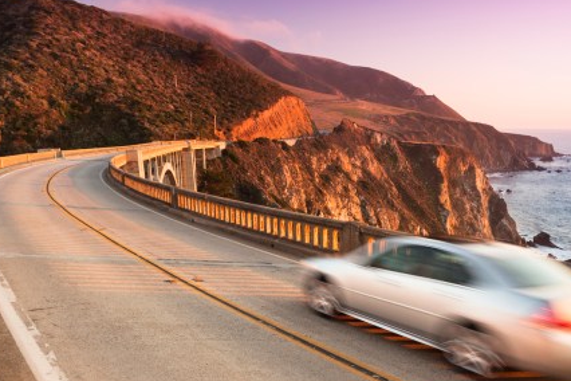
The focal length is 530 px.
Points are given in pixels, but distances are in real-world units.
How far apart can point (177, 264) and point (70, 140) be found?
65768mm

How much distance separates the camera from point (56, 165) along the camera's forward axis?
44.7 metres

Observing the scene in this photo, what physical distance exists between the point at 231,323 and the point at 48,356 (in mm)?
2331

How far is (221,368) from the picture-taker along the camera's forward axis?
6.15 m

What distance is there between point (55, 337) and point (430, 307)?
4950mm

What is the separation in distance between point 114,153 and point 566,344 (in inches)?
2268

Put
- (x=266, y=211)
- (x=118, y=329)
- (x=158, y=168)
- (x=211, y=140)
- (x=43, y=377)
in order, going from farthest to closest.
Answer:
(x=211, y=140), (x=158, y=168), (x=266, y=211), (x=118, y=329), (x=43, y=377)

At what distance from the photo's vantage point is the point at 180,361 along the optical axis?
6.39 m

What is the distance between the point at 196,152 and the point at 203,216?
141 ft

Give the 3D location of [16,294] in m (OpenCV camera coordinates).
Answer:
(-4.42, 1.78, 9.26)

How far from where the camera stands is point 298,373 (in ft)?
19.4

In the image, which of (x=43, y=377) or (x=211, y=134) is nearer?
(x=43, y=377)

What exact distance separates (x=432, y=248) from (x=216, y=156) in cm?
6016

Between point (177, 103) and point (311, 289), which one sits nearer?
point (311, 289)

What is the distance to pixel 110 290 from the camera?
9.54 metres

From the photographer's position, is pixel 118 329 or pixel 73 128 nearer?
pixel 118 329

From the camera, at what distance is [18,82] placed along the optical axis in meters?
75.5

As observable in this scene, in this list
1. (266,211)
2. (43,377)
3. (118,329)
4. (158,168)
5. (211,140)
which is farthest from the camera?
(211,140)

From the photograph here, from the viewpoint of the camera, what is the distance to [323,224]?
12.3 meters

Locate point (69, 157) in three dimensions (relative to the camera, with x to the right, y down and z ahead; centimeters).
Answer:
(-2020, -277, 5383)

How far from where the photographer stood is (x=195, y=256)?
1248cm

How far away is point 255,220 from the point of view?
15.2 metres

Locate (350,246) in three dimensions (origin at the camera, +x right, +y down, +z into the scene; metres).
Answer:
(1.47, 1.26, 11.55)
